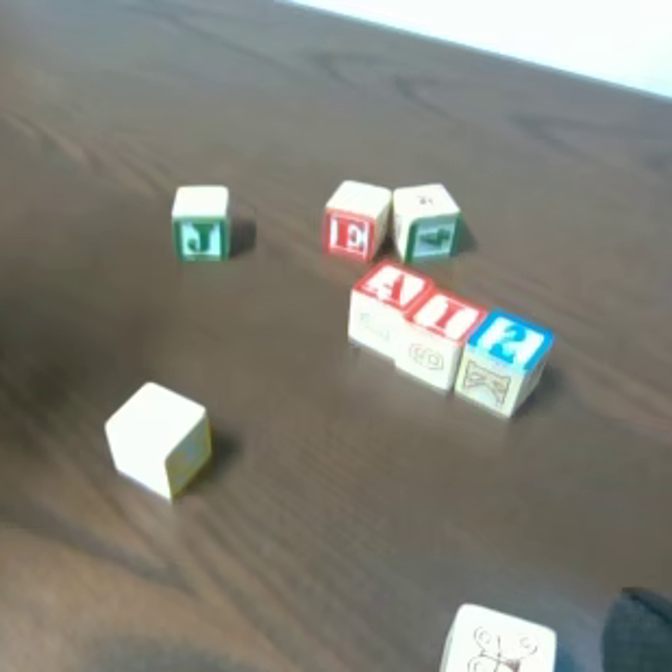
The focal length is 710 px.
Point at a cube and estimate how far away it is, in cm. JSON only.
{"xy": [509, 344], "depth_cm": 30.6}
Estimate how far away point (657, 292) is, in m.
0.38
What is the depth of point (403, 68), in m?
0.59
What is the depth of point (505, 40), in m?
0.63
